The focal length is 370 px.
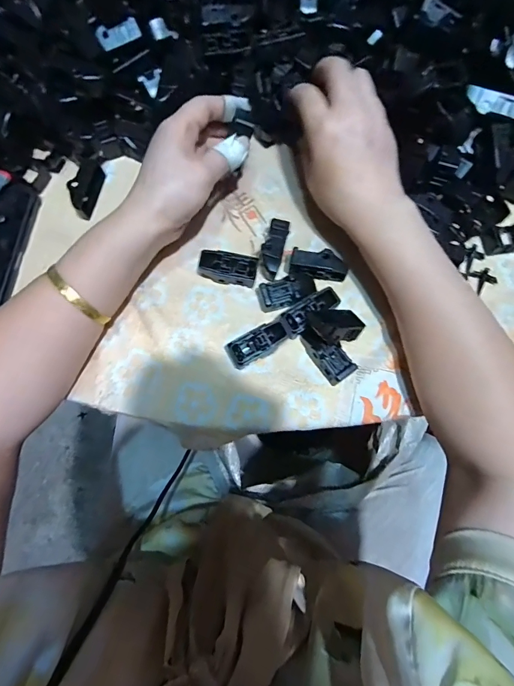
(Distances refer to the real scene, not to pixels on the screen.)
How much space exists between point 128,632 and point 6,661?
0.076 meters

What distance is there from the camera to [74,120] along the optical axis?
31.8 cm

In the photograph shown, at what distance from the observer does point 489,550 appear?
214 millimetres

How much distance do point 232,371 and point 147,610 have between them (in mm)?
178

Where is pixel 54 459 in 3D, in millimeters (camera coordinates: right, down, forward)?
(-574, 328, 1052)

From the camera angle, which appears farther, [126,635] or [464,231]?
[464,231]

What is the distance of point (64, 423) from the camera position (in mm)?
1062

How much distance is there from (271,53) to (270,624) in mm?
450

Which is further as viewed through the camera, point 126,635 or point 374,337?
point 374,337

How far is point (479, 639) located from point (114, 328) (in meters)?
0.315

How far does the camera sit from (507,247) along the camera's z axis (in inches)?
13.12

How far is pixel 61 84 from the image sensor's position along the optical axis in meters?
0.304

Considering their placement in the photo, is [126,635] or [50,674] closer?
[50,674]

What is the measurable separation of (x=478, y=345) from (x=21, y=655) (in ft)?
1.046

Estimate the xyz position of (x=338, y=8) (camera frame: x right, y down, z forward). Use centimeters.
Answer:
(7.8, -31.7, 35.3)

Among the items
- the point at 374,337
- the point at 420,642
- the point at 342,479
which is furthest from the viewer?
the point at 342,479

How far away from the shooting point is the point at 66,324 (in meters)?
0.272

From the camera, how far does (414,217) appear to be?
279 millimetres

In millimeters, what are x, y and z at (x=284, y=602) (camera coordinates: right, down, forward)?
(20, 187, 267)

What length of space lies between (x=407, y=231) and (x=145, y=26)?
288 mm

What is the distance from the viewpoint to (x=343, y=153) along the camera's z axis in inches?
10.73

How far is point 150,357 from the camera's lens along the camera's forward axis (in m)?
0.306

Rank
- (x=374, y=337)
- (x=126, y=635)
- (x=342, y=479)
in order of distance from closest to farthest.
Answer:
(x=126, y=635) → (x=374, y=337) → (x=342, y=479)
